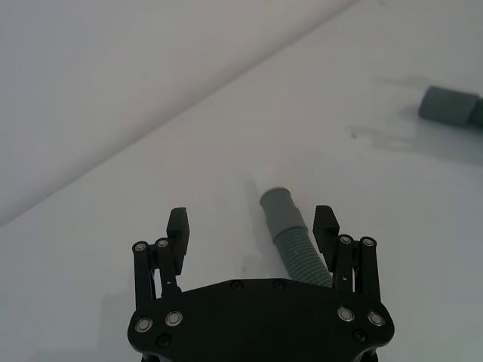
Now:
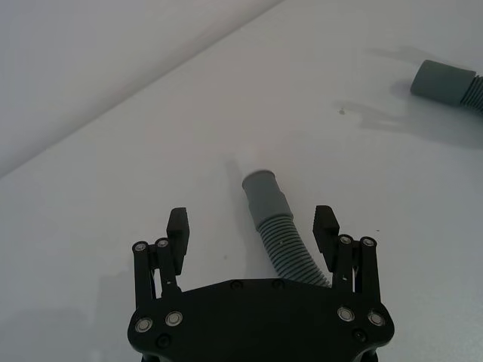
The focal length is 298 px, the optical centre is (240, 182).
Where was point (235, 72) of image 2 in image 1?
[254, 104]
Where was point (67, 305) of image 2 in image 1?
[98, 313]
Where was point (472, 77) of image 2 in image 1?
[475, 100]
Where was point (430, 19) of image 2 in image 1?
[435, 51]
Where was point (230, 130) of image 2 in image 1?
[249, 155]
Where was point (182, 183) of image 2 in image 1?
[204, 202]
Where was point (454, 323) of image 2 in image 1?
[472, 334]
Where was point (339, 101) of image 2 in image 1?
[350, 126]
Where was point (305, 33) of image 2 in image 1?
[317, 67]
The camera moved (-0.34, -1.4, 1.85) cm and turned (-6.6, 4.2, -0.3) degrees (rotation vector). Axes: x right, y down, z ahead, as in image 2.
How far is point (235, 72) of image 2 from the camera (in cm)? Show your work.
Match in image 1: (254, 104)
Lens distortion: small
With the camera's turn undone = (254, 104) rotated by (6.6, -4.2, 0.3) degrees = (233, 66)
Disparity in y = 66 - 72 = -6 px, too small to triangulate
Estimated depth: about 32.4 cm
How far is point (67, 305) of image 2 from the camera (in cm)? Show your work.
Match in image 1: (98, 313)
Lens distortion: small
With the camera's turn undone = (98, 313) rotated by (6.6, -4.2, 0.3) degrees = (76, 277)
Disparity in y = 277 - 305 = -28 px
Pixels from centre = 277 - 182 = 95 px
Depth = (focal length * move down - pixels from centre * move ahead) / disparity = (298 * (-1.4) - 95 * 1.85) / (-28) = (-417.2 - 175.75) / (-28) = -592.95 / (-28) = 21.2 cm
